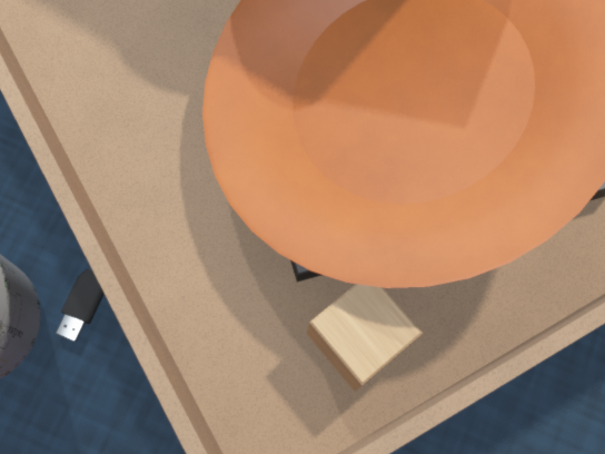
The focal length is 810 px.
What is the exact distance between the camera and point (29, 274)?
0.480 m

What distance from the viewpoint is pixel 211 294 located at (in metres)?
0.477

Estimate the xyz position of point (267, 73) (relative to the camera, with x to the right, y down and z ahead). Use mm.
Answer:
(-21, -93, 488)

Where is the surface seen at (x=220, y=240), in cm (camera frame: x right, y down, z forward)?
(-4.9, 0.8, 48.6)

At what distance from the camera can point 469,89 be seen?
0.456 m

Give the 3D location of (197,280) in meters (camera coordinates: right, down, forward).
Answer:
(-0.062, 0.032, 0.479)

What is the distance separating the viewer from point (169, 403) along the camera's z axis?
345 mm

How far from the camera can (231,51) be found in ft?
1.612

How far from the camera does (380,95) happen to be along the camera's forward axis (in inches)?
18.50

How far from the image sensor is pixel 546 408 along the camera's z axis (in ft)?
1.535

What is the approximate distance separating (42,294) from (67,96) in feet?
0.416

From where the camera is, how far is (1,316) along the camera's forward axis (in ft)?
1.324

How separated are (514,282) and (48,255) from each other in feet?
0.916

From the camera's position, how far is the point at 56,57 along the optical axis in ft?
1.695
